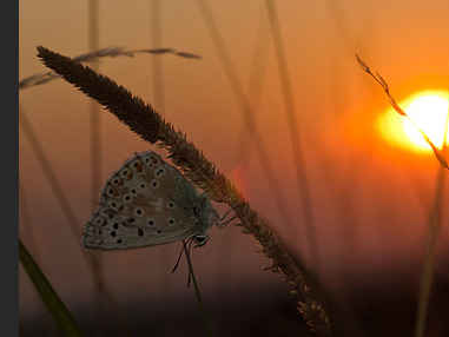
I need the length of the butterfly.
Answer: 0.7 inches
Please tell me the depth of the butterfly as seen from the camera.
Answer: 4.9 inches
